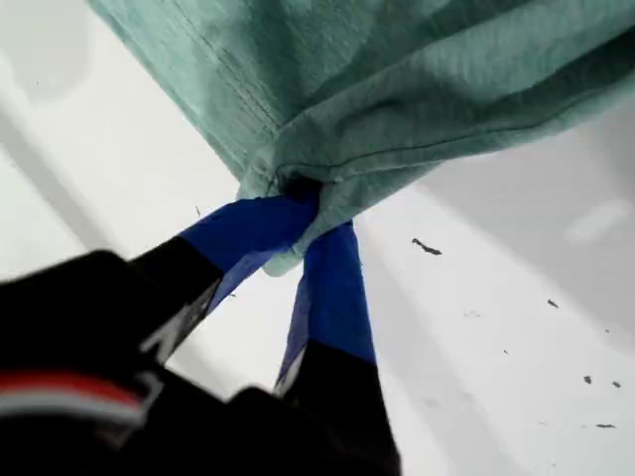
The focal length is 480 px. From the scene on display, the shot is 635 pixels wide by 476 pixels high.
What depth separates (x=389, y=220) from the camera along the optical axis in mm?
149

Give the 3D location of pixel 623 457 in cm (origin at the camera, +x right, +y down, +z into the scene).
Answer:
(11.2, 8.0, 17.7)

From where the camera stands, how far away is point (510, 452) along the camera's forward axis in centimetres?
20.5

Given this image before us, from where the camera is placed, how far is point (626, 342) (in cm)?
14.3

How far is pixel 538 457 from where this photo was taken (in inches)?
7.89

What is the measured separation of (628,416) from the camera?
0.162 meters

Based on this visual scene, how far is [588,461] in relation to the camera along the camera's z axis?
0.188 m

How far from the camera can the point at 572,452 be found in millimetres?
189

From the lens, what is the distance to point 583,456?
18.7 cm

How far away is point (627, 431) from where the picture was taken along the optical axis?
16.8 cm
